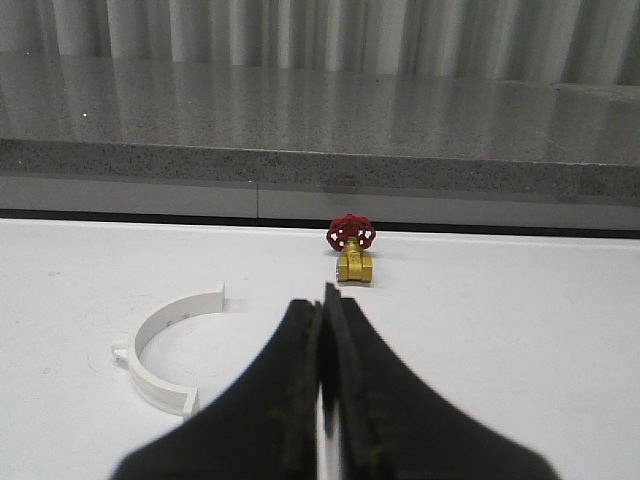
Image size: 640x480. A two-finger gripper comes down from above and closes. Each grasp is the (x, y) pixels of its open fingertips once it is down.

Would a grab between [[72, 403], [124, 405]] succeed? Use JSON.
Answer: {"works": false, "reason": "misses"}

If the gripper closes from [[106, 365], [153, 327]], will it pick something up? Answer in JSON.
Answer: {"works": false, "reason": "finger_hits_object"}

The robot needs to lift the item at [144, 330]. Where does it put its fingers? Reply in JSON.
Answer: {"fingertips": [[103, 345], [158, 345]]}

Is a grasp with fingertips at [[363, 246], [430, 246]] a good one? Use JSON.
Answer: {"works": false, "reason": "finger_hits_object"}

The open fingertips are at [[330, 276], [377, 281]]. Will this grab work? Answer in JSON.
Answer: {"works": true}

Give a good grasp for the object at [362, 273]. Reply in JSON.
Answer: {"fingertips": [[318, 240], [383, 244]]}

